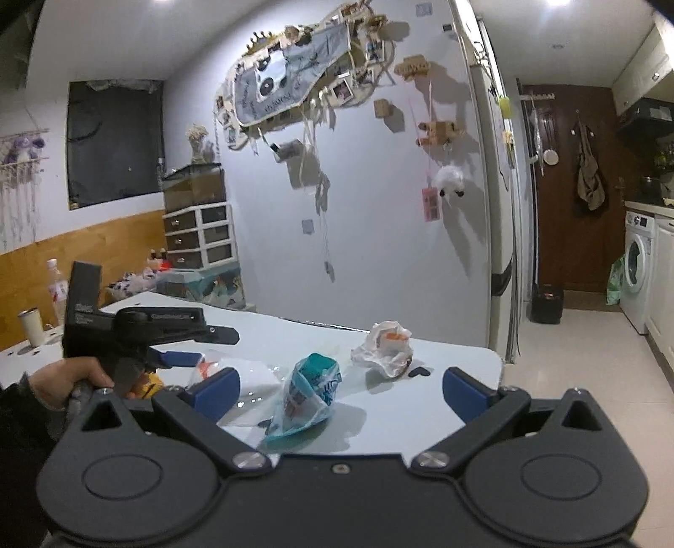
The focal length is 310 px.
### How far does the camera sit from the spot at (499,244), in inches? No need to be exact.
34

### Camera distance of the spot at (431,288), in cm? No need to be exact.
100

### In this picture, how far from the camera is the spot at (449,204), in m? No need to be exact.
0.88

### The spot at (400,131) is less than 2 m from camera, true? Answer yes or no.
yes

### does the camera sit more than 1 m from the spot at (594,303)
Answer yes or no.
yes

